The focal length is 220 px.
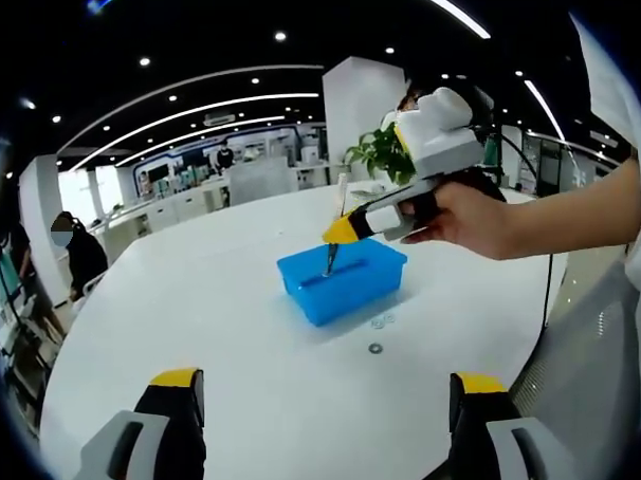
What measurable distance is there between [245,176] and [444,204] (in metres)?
1.67

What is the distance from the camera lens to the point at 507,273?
0.32 meters

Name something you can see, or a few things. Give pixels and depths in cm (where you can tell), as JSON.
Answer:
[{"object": "plant", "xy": [380, 151], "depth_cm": 68.6}, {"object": "tweezers", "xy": [329, 260]}, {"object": "container", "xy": [348, 288], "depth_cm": 27.4}]

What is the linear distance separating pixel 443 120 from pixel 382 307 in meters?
0.25

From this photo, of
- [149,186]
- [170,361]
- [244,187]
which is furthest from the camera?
[149,186]

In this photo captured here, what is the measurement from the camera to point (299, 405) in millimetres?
175

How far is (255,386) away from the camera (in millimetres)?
197

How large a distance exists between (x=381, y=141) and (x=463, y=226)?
0.61 m

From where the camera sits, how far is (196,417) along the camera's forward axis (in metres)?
0.06

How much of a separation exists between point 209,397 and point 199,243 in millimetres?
541

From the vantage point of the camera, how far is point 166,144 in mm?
4074

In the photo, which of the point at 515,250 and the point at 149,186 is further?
the point at 149,186

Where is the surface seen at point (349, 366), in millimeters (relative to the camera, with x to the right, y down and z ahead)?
(31, 138, 215)

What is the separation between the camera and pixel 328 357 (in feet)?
0.75

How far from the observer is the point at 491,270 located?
343 millimetres

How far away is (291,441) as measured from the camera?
5.42 inches

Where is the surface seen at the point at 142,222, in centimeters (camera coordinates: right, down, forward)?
(-269.5, -35.2, 258.6)

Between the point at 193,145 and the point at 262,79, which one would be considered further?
the point at 193,145
